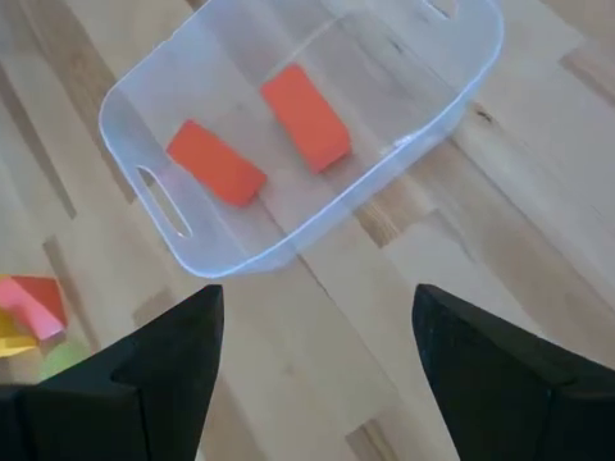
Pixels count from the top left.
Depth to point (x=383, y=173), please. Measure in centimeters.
24.5 cm.
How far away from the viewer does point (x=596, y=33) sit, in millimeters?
261 mm.
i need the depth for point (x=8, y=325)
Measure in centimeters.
31.7 cm.
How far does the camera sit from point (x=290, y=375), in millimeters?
270 mm.
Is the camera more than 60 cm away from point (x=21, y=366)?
No.
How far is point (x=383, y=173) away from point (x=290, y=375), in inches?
5.6 in.
